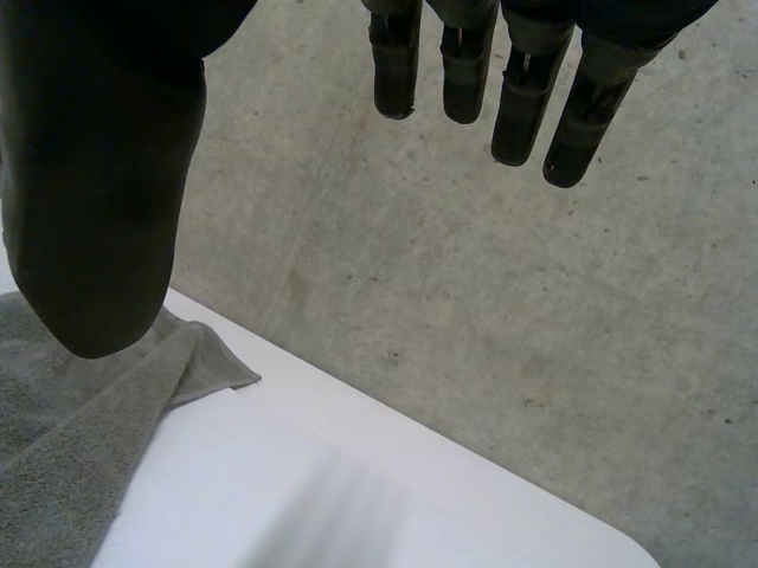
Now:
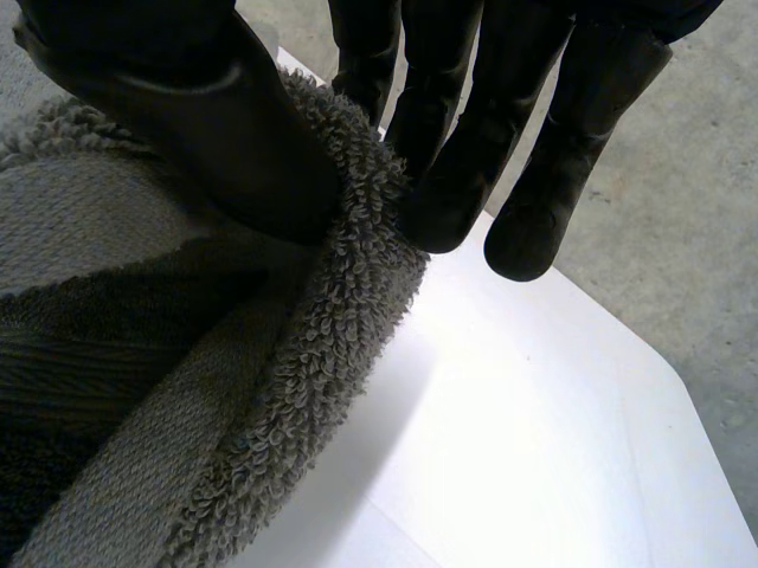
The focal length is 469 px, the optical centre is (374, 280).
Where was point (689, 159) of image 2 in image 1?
[597, 361]
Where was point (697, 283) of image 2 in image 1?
[640, 465]
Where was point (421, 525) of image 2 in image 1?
out of view
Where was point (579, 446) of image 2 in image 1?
out of view
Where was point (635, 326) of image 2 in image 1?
[600, 513]
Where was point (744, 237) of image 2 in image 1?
[664, 419]
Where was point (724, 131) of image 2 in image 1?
[617, 336]
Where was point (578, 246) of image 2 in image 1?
[527, 449]
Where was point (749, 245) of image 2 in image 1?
[670, 425]
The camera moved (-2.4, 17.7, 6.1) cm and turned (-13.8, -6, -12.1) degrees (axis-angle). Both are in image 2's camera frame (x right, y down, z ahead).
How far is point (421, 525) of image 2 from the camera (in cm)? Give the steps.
Match in image 1: out of view, so can't triangulate
Depth ≈ 17.7 cm
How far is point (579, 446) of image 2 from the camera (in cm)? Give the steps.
Match in image 1: out of view, so can't triangulate
Depth ≈ 29.5 cm
